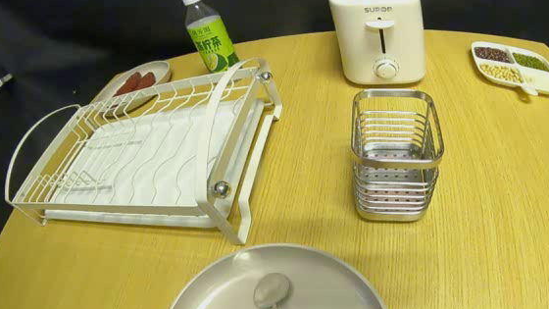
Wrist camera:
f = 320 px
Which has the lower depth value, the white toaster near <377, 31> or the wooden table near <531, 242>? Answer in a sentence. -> Of the white toaster near <377, 31> and the wooden table near <531, 242>, the one in front from the camera's view is the wooden table.
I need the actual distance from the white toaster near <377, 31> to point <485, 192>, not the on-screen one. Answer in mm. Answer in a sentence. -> The Euclidean distance from the white toaster near <377, 31> to point <485, 192> measures 265 mm.
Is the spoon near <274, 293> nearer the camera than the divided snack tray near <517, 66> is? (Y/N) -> Y
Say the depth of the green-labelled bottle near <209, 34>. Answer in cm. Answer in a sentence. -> From where the picture was taken, the green-labelled bottle near <209, 34> is about 49.8 cm away.
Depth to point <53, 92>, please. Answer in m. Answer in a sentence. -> Relative to the camera, point <53, 92> sits at a depth of 0.889 m.
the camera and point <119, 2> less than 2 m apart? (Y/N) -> Y
